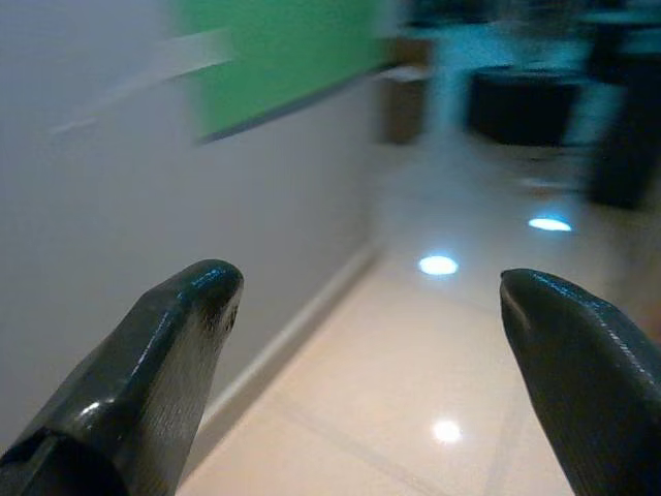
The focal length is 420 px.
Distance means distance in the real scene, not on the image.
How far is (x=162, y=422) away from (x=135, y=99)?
1.789ft

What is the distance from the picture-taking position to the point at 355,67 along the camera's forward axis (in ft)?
3.04

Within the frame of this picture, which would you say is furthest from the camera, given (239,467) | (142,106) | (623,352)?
(239,467)

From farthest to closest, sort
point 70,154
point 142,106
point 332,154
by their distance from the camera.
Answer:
point 332,154, point 142,106, point 70,154

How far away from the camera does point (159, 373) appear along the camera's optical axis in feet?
0.21

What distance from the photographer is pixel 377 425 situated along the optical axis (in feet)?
2.90

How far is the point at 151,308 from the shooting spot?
73 mm

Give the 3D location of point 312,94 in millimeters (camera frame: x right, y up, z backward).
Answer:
(-46, 316, -831)

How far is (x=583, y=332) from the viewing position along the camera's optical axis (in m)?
0.07

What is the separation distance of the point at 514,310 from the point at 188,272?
0.238 feet

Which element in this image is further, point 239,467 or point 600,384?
point 239,467

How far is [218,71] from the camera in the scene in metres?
0.60

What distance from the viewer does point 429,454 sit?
0.84 m

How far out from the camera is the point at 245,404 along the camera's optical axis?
91.6cm

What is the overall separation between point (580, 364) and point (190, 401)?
69mm

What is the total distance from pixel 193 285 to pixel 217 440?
89.4 centimetres

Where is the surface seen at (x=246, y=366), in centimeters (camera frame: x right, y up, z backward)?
(-19.6, -24.9, -91.9)

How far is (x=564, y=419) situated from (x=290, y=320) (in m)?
0.97

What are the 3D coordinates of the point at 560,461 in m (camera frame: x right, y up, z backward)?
(0.042, -0.039, -0.077)

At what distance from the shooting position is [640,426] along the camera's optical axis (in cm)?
5.9

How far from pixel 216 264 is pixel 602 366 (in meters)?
0.08

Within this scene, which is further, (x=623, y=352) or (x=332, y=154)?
(x=332, y=154)
